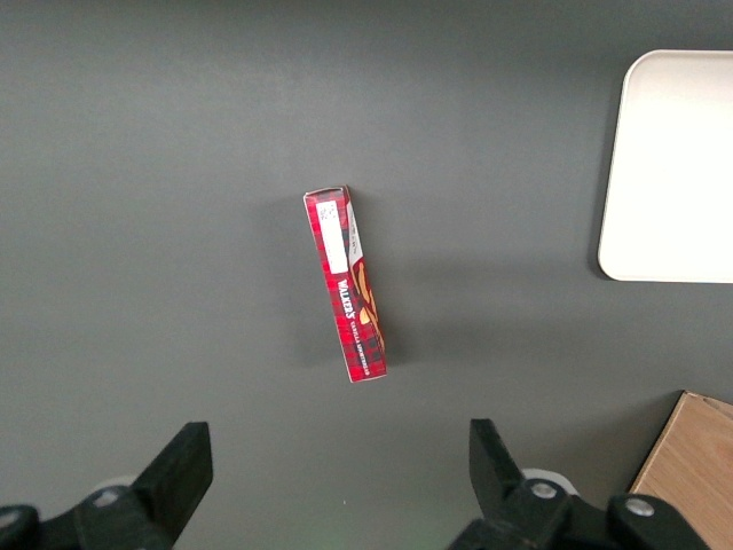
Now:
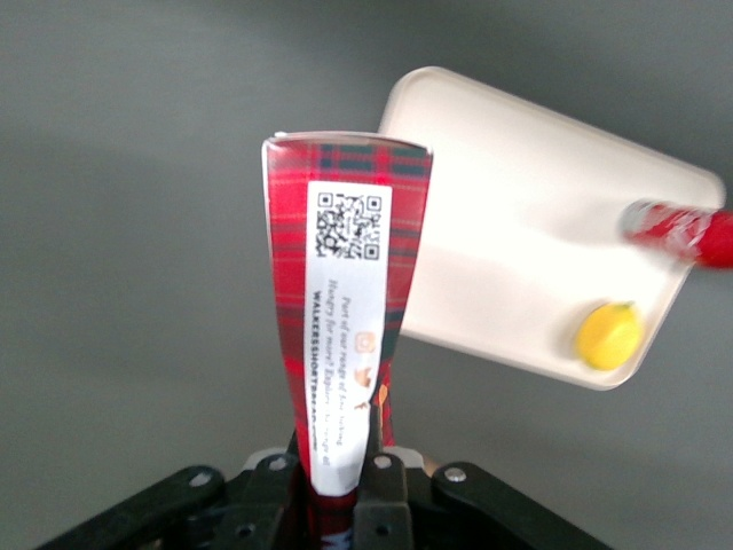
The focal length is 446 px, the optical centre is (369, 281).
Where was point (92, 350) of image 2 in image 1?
[415, 359]
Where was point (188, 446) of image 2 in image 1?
[501, 421]
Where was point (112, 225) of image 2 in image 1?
[418, 254]
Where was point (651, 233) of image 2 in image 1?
out of view
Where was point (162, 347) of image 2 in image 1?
[469, 343]
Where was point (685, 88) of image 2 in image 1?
out of view
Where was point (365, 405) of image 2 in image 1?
moved
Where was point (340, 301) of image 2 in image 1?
out of view
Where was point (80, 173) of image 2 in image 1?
[389, 220]
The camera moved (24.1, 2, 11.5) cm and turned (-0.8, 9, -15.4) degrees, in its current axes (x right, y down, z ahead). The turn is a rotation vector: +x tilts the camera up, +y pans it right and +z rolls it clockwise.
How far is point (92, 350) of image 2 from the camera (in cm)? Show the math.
Match in image 1: (415, 359)
Lens distortion: small
With the camera's turn undone = (415, 359) rotated by (0.8, -9, 15.4) degrees = (324, 353)
Disparity in x = 324 - 92 = 232 px
Pixels from centre = 324 - 369 = -45 px
Depth = (focal length * move right - pixels from centre * move ahead) / disparity = (446 * 24.1 - (-45) * 11.5) / 232 = (10748.6 - (-517.5)) / 232 = 11266.1 / 232 = 48.6 cm
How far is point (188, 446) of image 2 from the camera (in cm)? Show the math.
Match in image 1: (501, 421)
Lens distortion: small
With the camera's turn undone = (501, 421) rotated by (0.8, -9, 15.4) degrees = (389, 431)
Disparity in x = 389 - 188 = 201 px
Pixels from centre = 389 - 369 = 20 px
Depth = (focal length * move right - pixels from centre * move ahead) / disparity = (446 * 24.1 - 20 * 11.5) / 201 = (10748.6 - 230) / 201 = 10518.6 / 201 = 52.3 cm
